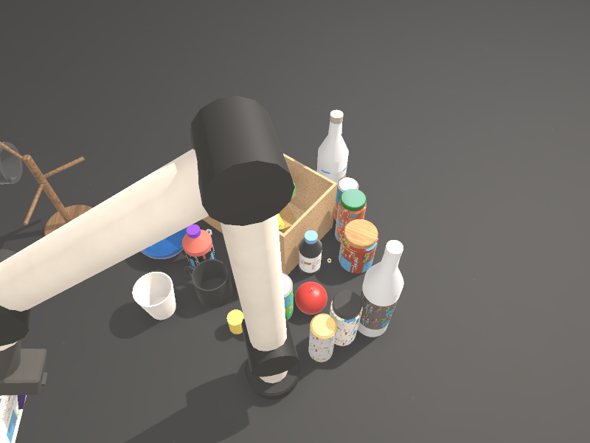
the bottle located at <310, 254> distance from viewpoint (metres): 0.987
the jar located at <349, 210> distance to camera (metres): 1.005
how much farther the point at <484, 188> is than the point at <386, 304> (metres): 0.400
